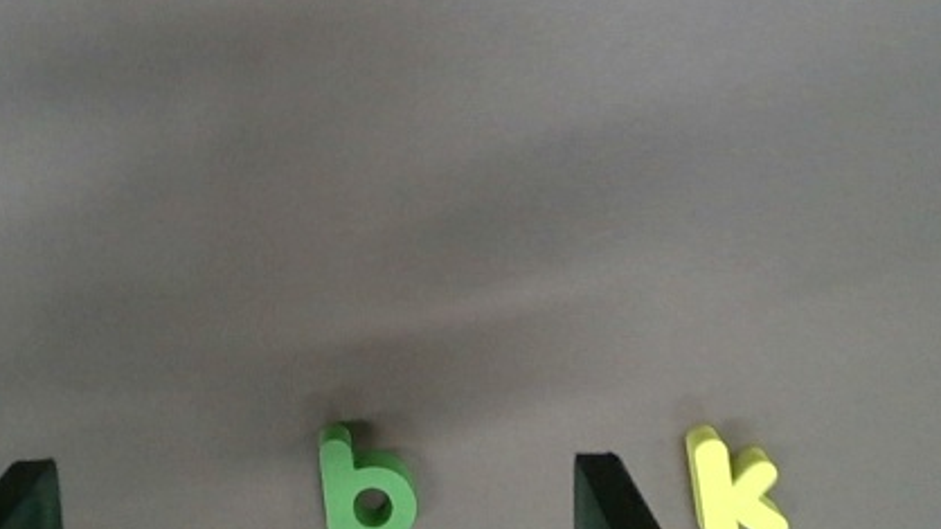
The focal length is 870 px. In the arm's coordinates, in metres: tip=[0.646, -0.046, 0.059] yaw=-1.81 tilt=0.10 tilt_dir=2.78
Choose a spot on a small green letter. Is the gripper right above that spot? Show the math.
Small green letter: at (368, 491)
Where the gripper would land: (334, 331)
Offset right in the picture ~ 0.007 m
Offset up in the picture ~ -0.048 m
Picture right, in the arm's axes = (cos(yaw), sin(yaw)) = (cos(-1.81), sin(-1.81)) = (-0.237, -0.972)
Picture up, in the arm's axes = (-sin(yaw), cos(yaw)) = (0.972, -0.237)
Move = offset right * picture right + offset up * picture up = 0.007 * (-0.237, -0.972) + (-0.048) * (0.972, -0.237) = (-0.048, 0.005) m
New position = tip + move = (0.646, -0.046) + (-0.048, 0.005) = (0.598, -0.041) m
Length of the move = sqrt((-0.048)**2 + 0.005**2) = 0.048 m
Lined up (within 0.02 m)? 0.048 >= 0.02, so no
